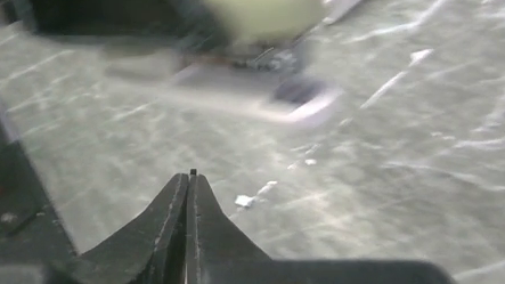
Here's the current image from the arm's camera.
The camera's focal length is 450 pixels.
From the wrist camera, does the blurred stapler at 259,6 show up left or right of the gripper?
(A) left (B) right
B
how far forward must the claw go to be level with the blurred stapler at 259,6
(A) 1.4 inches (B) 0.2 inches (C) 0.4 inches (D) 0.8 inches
A
